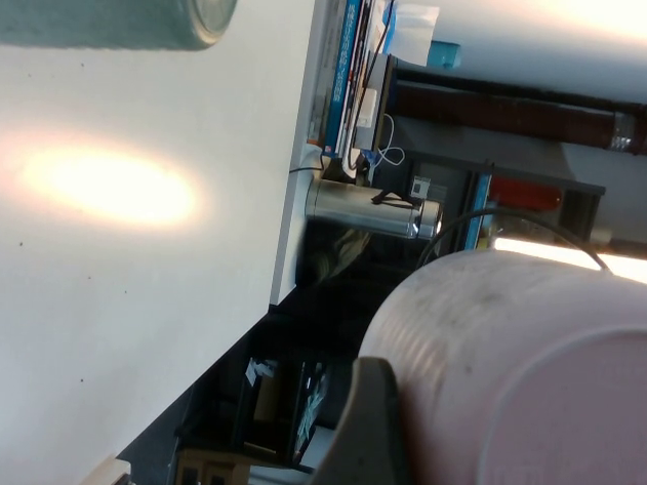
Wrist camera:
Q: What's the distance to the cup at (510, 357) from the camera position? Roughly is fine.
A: 9 cm.
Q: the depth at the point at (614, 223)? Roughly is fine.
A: 157 cm.
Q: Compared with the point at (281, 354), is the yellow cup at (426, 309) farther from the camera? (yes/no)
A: No yellow cup in this image.
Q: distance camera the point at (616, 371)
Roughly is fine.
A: 9 cm.
